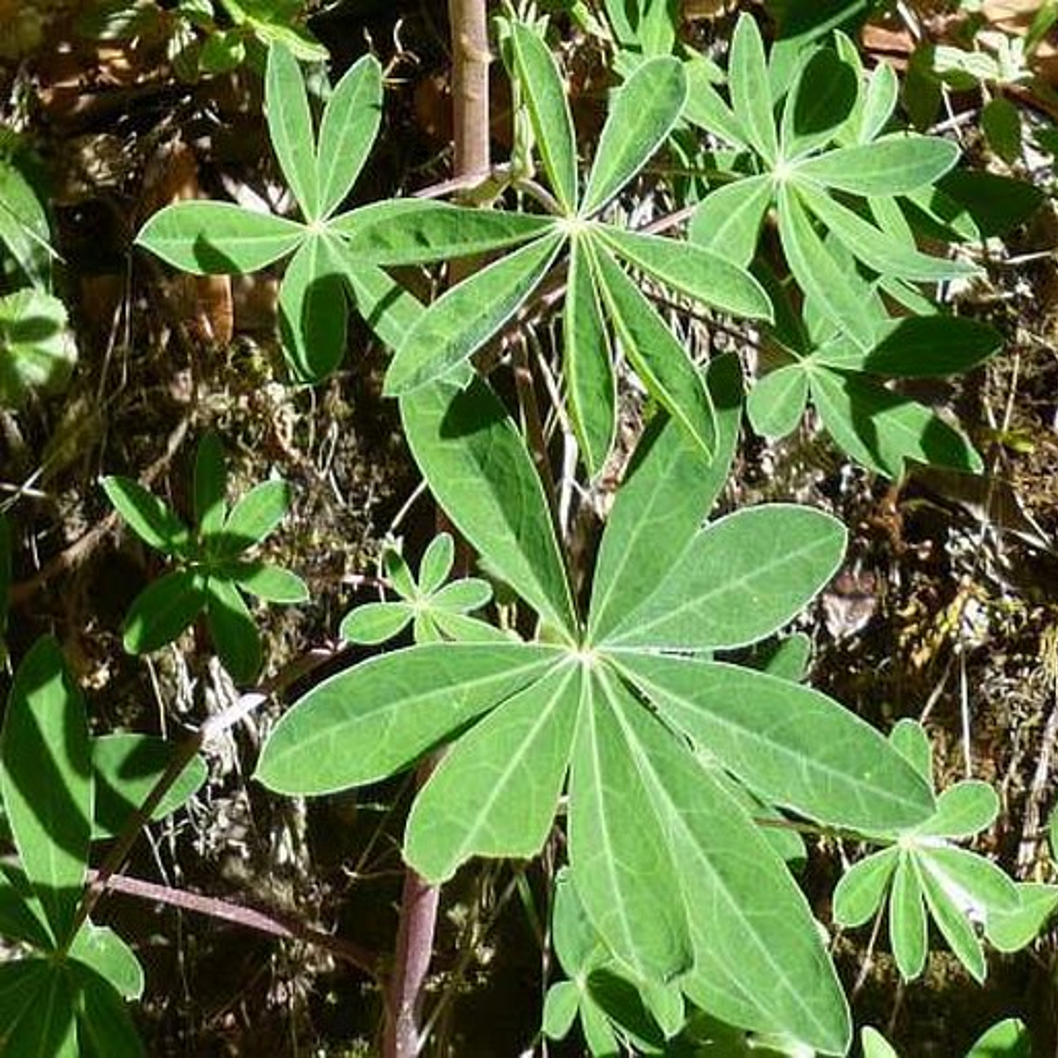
Along its longest axis, the green seedling at [931, 873] measures 4.2 cm.
Comparing how far the green seedling at [931, 873] and the green leaflet at [786, 743] are from the camera, the nearer is the green leaflet.
The estimate for the length of the green leaflet at [786, 743] is 4.8 cm.
The green seedling at [931, 873] measures 2.7 cm across.
The physical width of the green leaflet at [786, 743] comes out to 1.6 cm.
